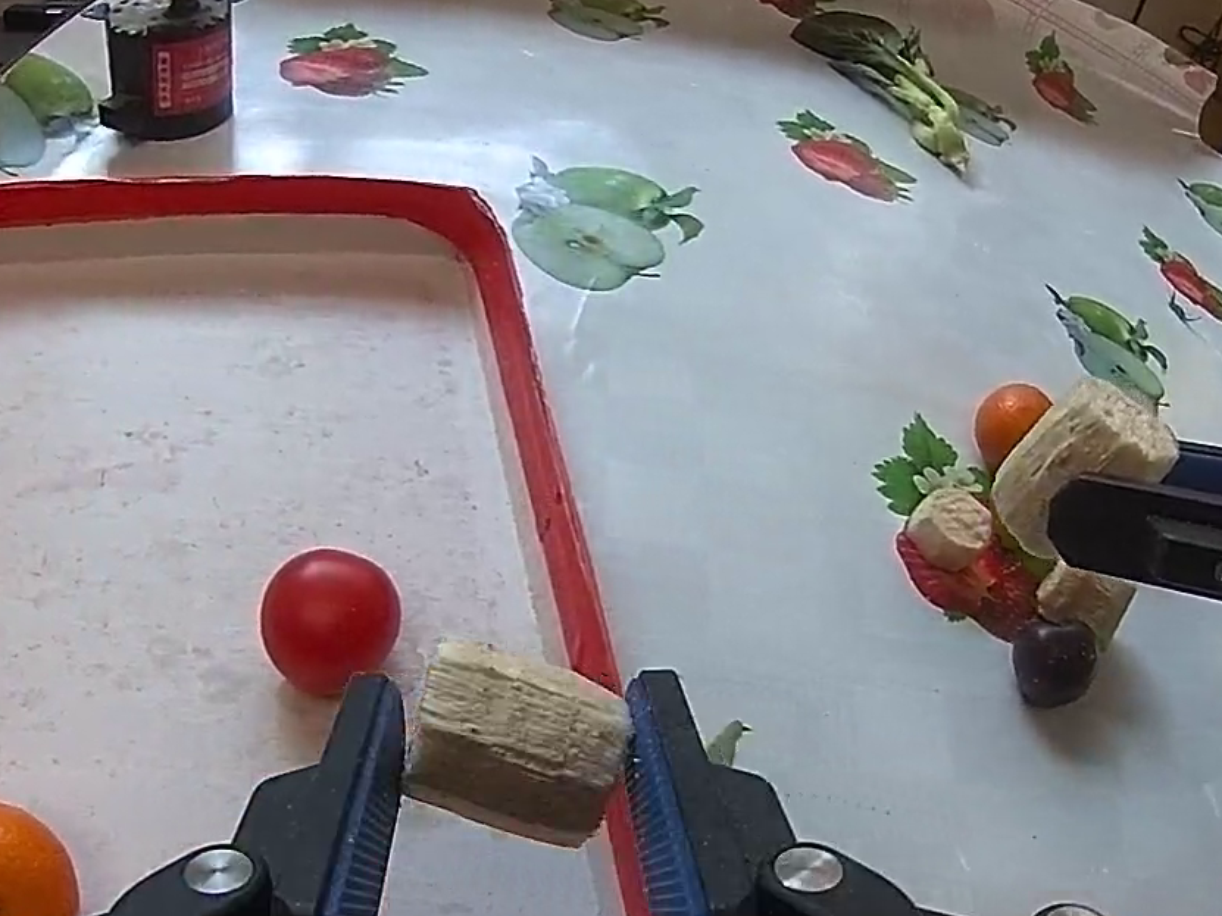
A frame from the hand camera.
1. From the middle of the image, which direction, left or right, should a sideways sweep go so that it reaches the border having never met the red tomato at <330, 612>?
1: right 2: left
1: right
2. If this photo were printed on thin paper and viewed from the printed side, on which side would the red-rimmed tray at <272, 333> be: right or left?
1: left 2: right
1: left
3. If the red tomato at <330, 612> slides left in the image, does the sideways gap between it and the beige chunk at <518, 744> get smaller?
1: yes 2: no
2: no
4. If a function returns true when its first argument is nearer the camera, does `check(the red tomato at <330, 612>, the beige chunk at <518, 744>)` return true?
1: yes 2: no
2: no
